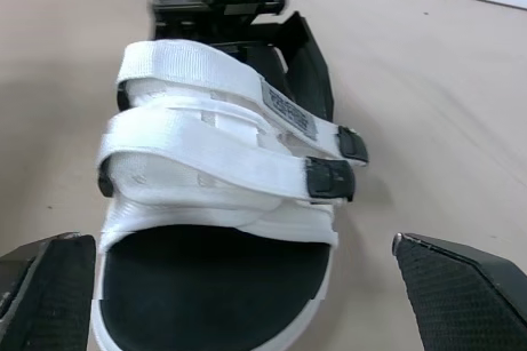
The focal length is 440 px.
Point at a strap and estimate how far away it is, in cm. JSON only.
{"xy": [172, 135], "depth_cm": 15.2}
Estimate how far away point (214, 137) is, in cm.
15.8
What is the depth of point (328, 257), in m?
0.183
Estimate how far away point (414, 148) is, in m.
0.276
